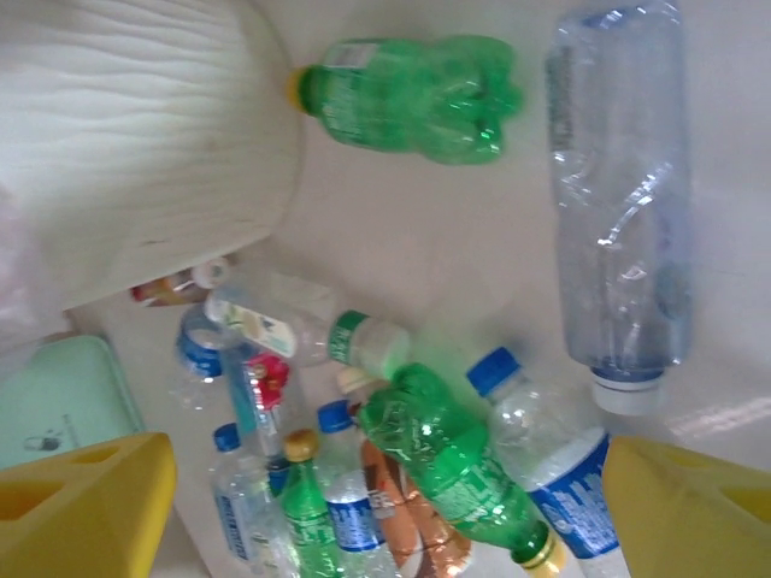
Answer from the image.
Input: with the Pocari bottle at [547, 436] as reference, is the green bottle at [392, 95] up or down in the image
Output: up
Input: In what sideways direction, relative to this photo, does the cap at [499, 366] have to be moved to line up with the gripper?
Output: left
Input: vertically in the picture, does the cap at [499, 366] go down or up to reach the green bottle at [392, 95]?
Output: up
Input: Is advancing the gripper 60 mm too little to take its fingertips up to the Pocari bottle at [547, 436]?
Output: yes
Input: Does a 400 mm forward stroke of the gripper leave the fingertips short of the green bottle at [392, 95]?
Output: no
